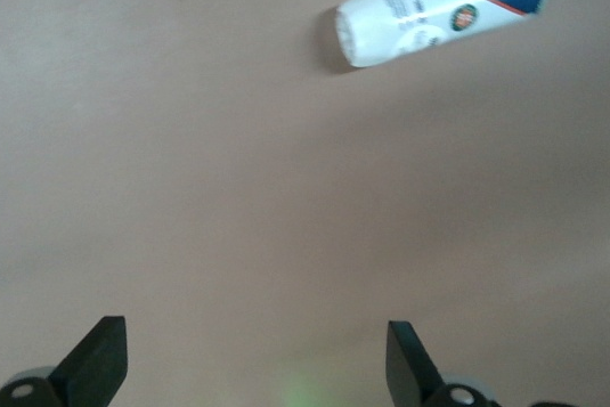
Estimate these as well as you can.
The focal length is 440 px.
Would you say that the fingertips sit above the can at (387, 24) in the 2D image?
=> No.
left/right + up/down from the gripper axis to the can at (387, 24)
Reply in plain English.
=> It's 114 millimetres right and 193 millimetres up.
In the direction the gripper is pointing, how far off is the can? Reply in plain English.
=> The can is 306 millimetres ahead.
